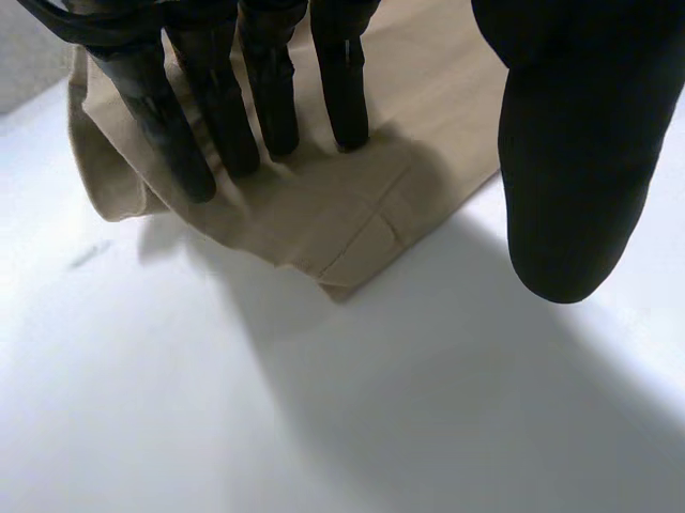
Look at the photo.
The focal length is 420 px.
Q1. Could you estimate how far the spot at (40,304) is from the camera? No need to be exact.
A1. About 34 cm

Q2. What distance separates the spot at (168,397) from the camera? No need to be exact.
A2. About 28 cm

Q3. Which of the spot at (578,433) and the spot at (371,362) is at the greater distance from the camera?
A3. The spot at (371,362)

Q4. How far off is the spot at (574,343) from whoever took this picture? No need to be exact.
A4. About 24 cm

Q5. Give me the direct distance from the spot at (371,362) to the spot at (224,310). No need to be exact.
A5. About 12 cm

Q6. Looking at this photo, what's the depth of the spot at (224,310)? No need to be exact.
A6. About 30 cm

